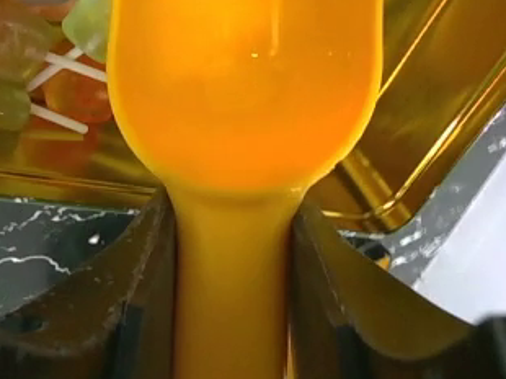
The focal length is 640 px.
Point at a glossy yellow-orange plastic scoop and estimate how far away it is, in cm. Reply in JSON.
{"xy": [244, 49], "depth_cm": 11.3}
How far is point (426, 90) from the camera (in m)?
0.236
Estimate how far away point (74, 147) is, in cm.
19.4
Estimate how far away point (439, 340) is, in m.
0.066
